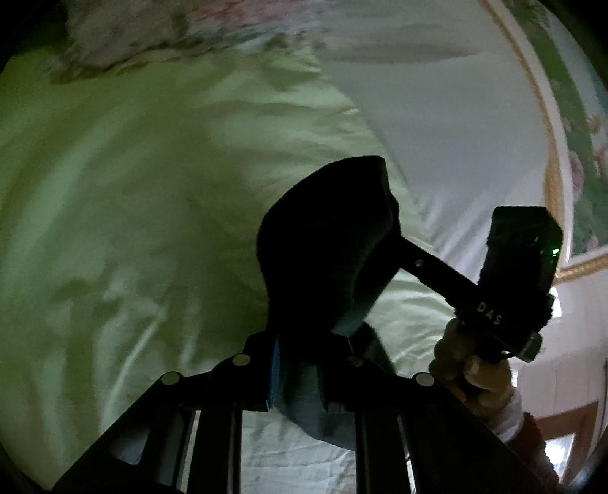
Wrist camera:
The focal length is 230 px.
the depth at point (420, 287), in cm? about 46.4 cm
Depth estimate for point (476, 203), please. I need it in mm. about 357 mm
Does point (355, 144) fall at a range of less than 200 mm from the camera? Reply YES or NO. NO
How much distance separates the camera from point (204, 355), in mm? about 179 mm
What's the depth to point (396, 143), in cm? about 37.9 cm
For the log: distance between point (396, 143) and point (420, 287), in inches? about 12.0 in
